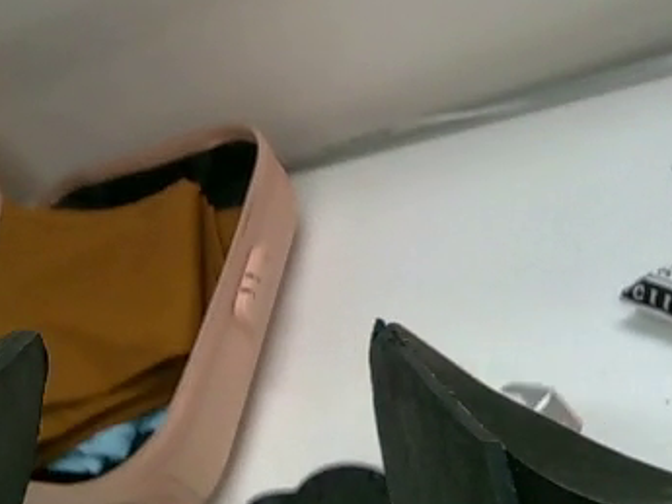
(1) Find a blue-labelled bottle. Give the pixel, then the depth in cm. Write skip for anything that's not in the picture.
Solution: skip
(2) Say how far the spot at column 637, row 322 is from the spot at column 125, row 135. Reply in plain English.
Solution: The distance from the spot at column 637, row 322 to the spot at column 125, row 135 is 62.6 cm.
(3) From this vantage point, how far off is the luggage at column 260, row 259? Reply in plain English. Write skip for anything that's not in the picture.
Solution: Seen from the camera, the luggage at column 260, row 259 lies at a depth of 67.7 cm.
